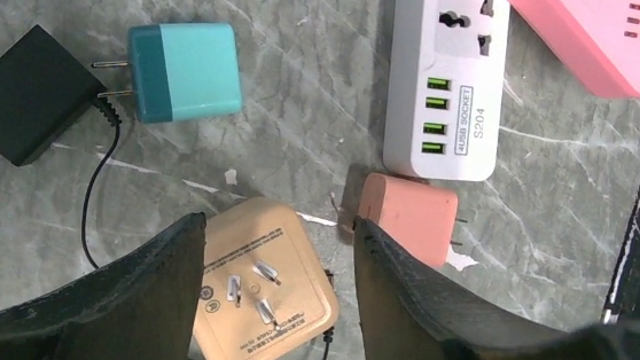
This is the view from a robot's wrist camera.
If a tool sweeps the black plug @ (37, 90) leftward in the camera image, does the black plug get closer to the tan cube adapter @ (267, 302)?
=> No.
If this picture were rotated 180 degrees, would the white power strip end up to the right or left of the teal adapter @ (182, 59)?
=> Left.
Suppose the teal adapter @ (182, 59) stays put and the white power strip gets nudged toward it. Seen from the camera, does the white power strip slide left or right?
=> Left.
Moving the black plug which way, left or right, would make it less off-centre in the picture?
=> Right.
